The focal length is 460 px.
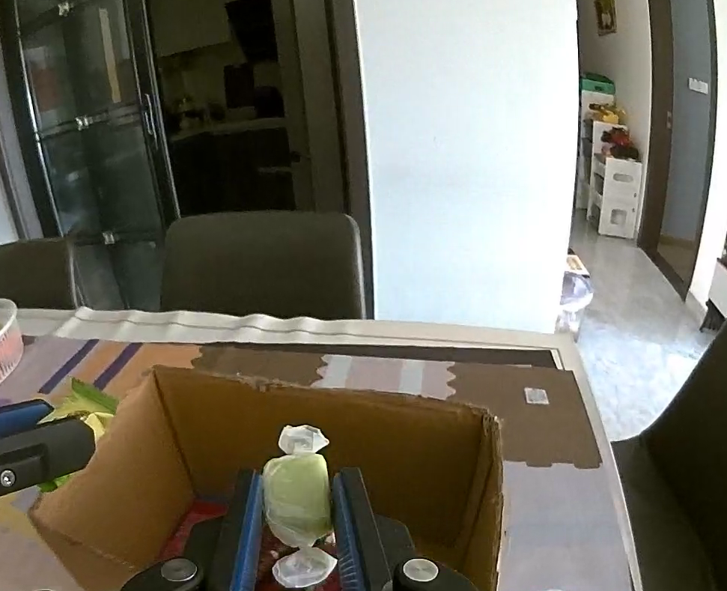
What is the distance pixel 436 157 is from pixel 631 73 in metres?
2.79

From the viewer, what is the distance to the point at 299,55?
1373 mm

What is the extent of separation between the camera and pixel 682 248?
112.17 inches

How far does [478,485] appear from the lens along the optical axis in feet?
0.82

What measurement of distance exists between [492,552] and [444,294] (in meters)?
1.27

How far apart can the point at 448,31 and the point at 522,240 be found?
0.62 metres

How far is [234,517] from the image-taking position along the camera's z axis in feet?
0.29

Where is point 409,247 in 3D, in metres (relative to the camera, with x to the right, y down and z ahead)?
(0.137, -0.143, 1.369)

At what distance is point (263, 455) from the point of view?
11.97 inches

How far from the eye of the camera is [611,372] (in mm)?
1705

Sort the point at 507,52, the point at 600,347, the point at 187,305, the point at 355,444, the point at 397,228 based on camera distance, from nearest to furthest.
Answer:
the point at 355,444 < the point at 187,305 < the point at 507,52 < the point at 397,228 < the point at 600,347

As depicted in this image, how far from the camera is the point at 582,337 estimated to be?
1.94 m

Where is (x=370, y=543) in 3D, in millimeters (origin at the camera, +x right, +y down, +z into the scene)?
(2, 48, 82)

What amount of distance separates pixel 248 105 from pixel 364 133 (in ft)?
8.40

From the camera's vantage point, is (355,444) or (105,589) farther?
(355,444)

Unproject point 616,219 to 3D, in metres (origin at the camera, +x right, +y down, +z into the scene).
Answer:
(1.905, -0.620, 3.070)

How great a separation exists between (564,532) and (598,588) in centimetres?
6.1

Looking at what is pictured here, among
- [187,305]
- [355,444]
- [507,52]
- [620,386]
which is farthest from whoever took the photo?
[620,386]

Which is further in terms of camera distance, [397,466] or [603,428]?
[603,428]

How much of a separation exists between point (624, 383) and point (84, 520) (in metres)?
1.89

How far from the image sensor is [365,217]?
1.35 m

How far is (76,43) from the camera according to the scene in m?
1.31

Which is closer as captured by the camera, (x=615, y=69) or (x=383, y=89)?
(x=383, y=89)
